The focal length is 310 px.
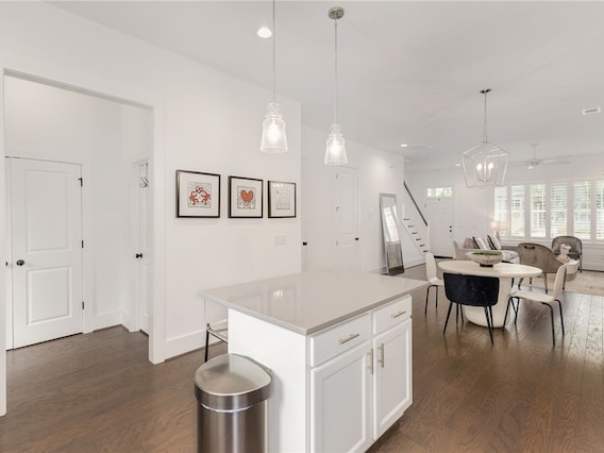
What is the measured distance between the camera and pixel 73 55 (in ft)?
7.94

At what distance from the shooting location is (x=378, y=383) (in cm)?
180

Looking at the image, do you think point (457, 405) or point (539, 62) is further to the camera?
point (539, 62)

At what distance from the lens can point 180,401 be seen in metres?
2.33

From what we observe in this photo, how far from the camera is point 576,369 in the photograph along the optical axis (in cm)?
287

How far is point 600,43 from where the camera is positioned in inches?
114

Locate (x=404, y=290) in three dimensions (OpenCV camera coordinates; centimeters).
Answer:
(66, 42, 204)

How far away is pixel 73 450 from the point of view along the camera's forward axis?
1825 millimetres

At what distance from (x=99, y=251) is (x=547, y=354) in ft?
16.6

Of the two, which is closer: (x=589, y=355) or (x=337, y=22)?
(x=337, y=22)

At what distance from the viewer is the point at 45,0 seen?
7.45ft

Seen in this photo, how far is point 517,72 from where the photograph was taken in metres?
3.47

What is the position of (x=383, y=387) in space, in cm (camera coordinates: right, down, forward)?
(48, 95, 186)

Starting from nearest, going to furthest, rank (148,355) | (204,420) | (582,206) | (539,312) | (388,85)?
(204,420) < (148,355) < (388,85) < (539,312) < (582,206)

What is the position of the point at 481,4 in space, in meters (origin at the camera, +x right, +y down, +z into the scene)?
(1.33, -1.65, 2.36)

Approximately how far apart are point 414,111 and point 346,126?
121 cm

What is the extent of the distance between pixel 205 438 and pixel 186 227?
206cm

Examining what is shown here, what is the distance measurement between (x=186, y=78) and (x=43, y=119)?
172 cm

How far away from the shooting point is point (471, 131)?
5.88 m

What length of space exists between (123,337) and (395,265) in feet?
19.2

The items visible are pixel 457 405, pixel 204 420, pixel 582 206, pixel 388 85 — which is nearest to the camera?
pixel 204 420

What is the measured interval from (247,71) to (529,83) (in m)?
3.29

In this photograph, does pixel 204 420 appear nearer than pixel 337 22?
Yes
